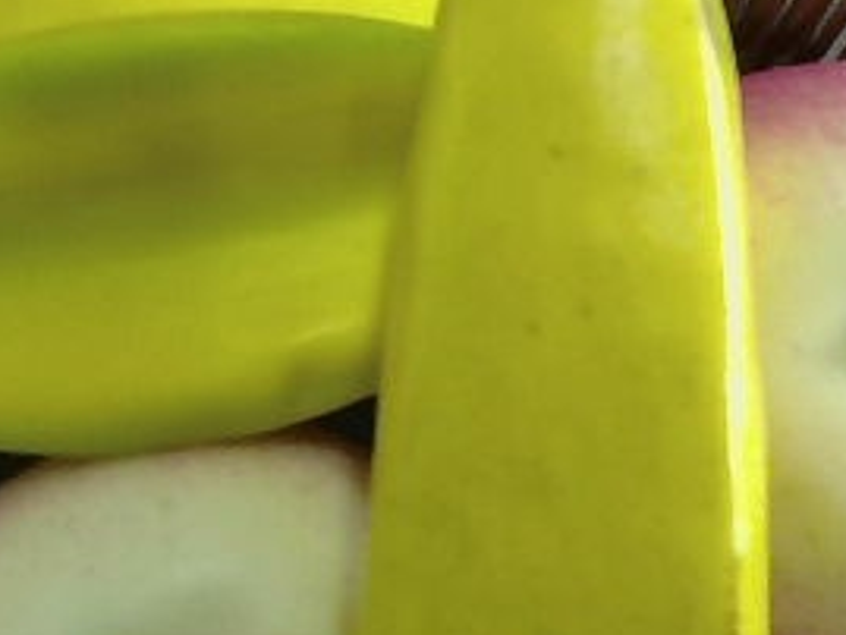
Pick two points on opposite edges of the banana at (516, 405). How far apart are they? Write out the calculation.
Real size ~ 3.5 cm
Edges: (379, 404), (760, 409)
Size in the image = sqrt((760 - 379)**2 + (409 - 404)**2) = 381 px
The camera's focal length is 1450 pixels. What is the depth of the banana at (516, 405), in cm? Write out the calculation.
Distance from the camera = focal length * real size / size in the image = 1450 * 3.5 / 381 = 13.3 cm
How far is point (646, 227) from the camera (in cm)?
13.2
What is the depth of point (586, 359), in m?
0.130
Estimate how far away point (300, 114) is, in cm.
16.8
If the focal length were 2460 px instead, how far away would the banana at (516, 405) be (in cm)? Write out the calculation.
Distance from the camera = focal length * real size / size in the image = 2460 * 3.5 / 381 = 22.6 cm
